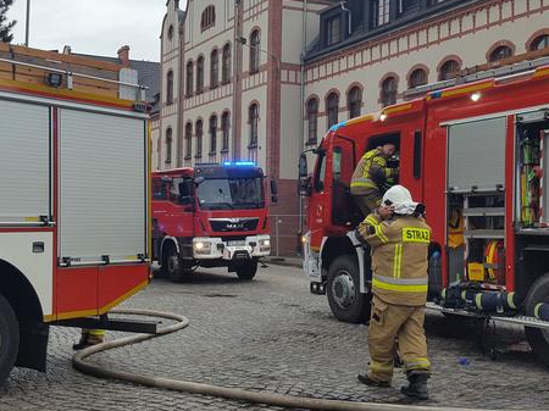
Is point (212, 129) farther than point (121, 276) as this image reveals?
Yes

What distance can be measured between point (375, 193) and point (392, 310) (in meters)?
4.01

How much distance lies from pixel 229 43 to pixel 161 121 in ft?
33.1

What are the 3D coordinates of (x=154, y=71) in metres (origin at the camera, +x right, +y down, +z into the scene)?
(-9.21, -10.30, 63.83)

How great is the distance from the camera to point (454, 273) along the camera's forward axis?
384 inches

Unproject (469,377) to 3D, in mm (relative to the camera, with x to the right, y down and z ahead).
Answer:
(1832, 1622, 8072)

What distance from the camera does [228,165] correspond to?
19.3 metres

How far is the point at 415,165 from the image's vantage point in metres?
10.4

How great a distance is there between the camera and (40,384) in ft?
24.2

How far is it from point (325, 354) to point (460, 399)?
7.60 feet

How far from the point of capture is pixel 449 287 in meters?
9.71

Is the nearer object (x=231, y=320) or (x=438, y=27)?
(x=231, y=320)

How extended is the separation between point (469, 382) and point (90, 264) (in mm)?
3606

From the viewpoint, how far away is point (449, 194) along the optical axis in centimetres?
974

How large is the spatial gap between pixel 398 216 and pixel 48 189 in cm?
301

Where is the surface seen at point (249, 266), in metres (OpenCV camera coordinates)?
(-0.59, 1.44, 19.89)

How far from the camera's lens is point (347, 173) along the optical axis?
1228 cm

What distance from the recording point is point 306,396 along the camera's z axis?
696 centimetres

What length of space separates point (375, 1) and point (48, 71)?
2469cm

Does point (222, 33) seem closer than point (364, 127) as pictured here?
No

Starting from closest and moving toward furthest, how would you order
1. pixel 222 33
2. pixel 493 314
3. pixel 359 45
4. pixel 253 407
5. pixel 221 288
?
1. pixel 253 407
2. pixel 493 314
3. pixel 221 288
4. pixel 359 45
5. pixel 222 33

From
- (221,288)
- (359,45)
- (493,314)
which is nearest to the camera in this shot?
(493,314)

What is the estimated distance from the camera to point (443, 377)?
317 inches
